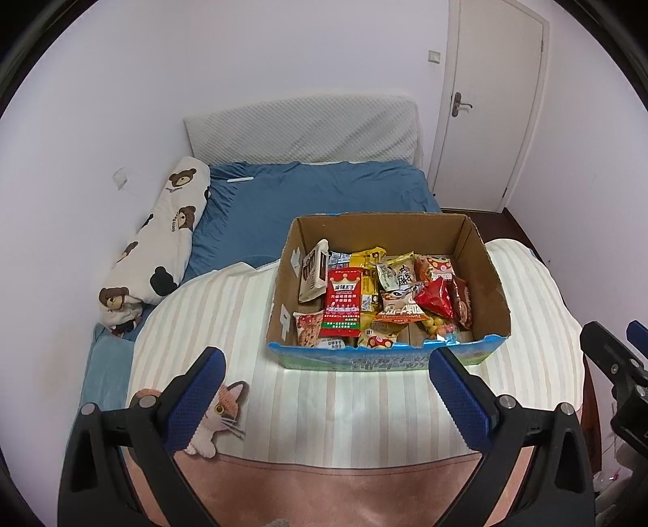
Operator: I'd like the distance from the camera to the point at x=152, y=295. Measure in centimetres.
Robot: Approximately 76.3cm.
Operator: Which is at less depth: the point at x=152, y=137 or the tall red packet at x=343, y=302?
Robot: The tall red packet at x=343, y=302.
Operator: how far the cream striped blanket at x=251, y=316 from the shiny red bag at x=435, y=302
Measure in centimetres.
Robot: Approximately 31.1cm.
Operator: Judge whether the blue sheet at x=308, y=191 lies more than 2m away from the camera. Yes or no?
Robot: No.
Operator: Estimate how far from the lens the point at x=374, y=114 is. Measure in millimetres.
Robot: Approximately 1278mm.
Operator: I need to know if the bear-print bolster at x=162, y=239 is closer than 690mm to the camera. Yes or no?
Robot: No.
